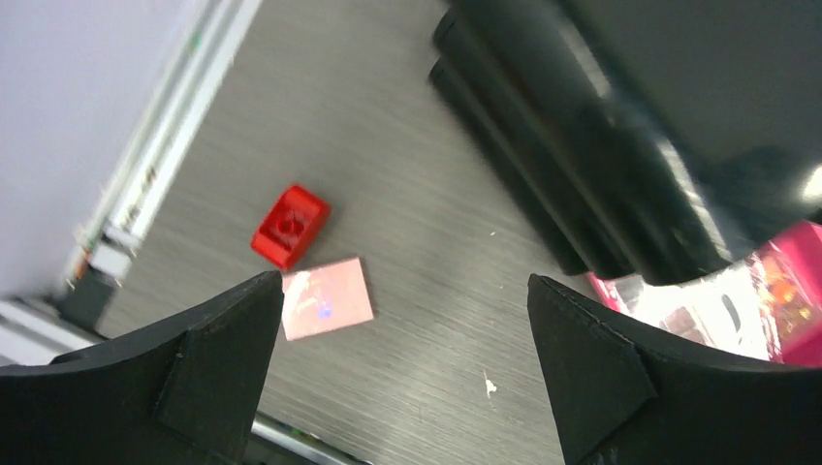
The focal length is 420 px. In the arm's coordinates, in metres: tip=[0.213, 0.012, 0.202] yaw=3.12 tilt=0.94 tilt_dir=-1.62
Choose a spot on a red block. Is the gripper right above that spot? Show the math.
Red block: at (286, 232)
Going straight down, the gripper lands at: (398, 271)
Error right in the image ≈ -0.087 m
Error up in the image ≈ 0.030 m
Image right, in the arm's axes = (cos(yaw), sin(yaw)) = (cos(3.12), sin(3.12)) = (-1.000, 0.022)
Image up, in the arm's axes = (-sin(yaw), cos(yaw)) = (-0.022, -1.000)
Move = error right * image right + error up * image up = -0.087 * (-1.000, 0.022) + 0.030 * (-0.022, -1.000) = (0.086, -0.032) m
Goal = tip + move = (0.213, 0.012) + (0.086, -0.032) = (0.299, -0.020) m
Distance to move = sqrt(0.086^2 + (-0.032)^2) = 0.092 m
Lined up (within 0.02 m)? 0.092 >= 0.02, so no
